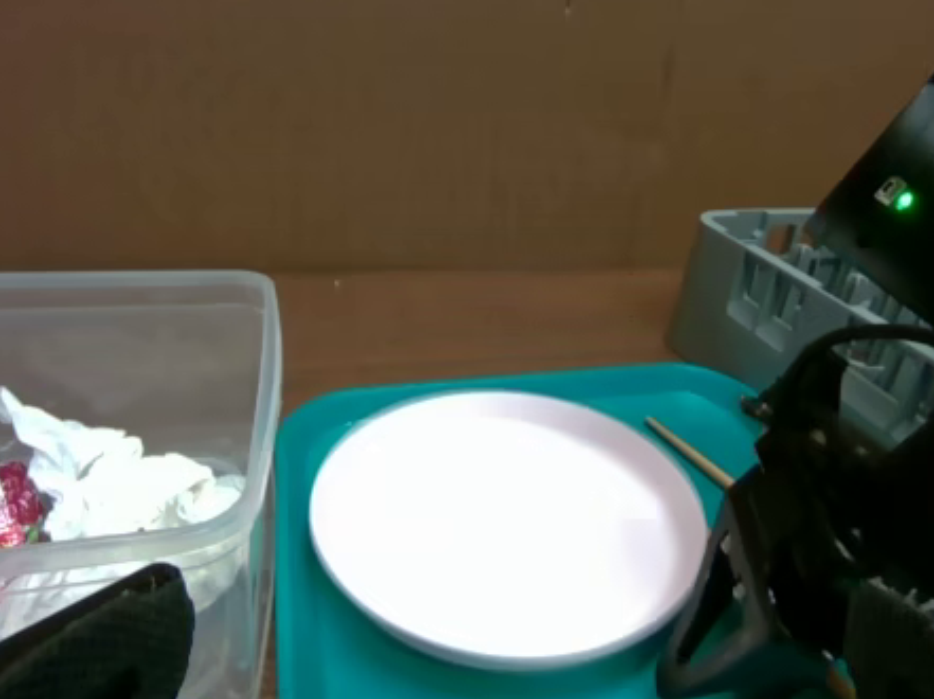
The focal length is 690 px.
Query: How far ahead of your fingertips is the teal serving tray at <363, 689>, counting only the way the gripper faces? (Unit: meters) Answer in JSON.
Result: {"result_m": 0.109}
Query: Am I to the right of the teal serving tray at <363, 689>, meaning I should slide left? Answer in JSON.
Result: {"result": true}
